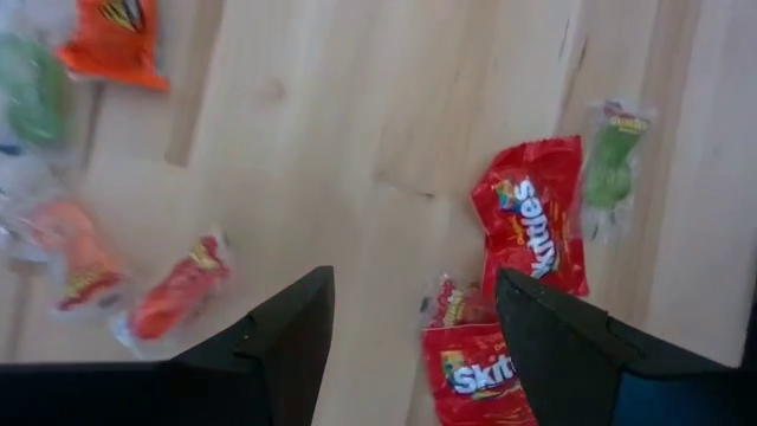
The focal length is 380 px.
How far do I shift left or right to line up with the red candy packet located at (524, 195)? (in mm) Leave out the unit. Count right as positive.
+58
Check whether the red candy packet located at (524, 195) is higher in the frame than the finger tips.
Yes
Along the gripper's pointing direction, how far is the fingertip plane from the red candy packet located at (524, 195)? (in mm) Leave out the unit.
80
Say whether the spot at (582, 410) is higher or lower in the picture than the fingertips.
Lower
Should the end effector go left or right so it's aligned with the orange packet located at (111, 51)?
left
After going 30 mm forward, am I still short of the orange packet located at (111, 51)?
Yes
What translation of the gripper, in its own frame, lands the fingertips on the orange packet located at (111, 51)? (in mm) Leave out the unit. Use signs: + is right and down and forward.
(-126, -66, +79)
